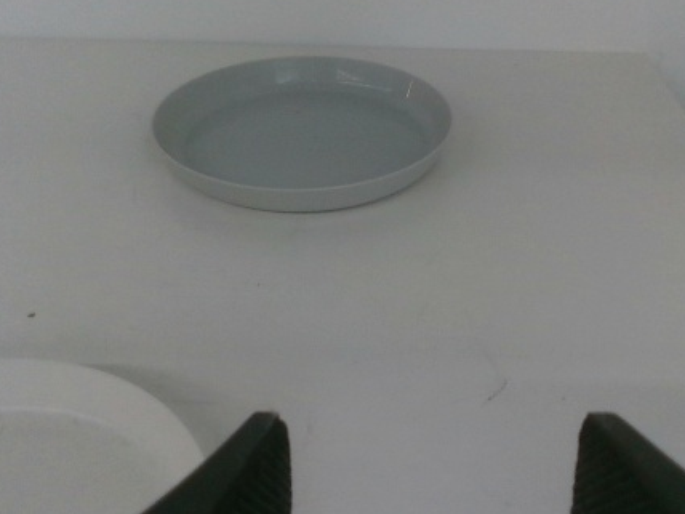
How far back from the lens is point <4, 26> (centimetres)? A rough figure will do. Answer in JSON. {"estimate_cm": 63}
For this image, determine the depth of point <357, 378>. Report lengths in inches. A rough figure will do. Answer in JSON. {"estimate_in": 12}
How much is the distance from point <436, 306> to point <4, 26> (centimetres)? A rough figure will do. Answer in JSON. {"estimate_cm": 48}
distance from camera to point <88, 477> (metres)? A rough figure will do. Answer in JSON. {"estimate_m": 0.27}
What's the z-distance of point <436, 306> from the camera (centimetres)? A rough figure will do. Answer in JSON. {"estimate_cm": 34}
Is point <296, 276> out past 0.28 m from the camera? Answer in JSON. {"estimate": true}
